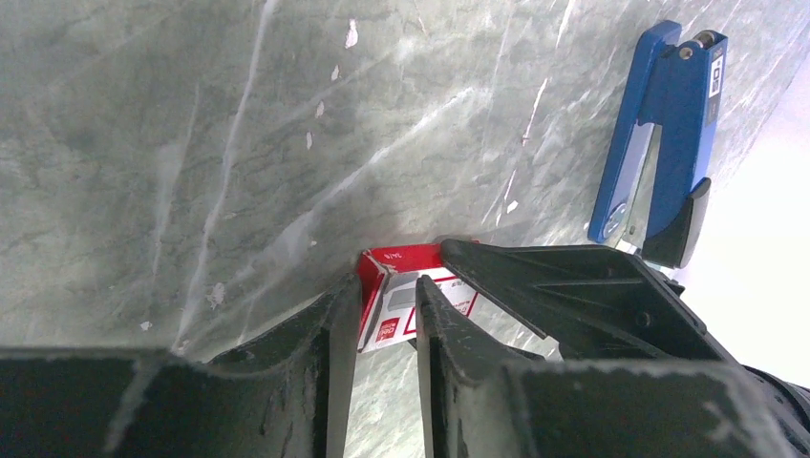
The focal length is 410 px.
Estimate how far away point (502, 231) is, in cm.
21.7
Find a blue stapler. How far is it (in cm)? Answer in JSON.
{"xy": [673, 90], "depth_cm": 21.7}
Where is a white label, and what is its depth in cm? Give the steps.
Location: (715, 78)
Edges: (714, 95), (717, 58)
Apparent span = √((717 − 714)² + (95 − 58)²) = 37 px
Real span ≈ 1.8 cm
Distance = focal length × real span / apparent span = 410 × 1.8 / 37 = 19.9 cm
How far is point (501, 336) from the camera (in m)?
0.29
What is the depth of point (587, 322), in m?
0.14
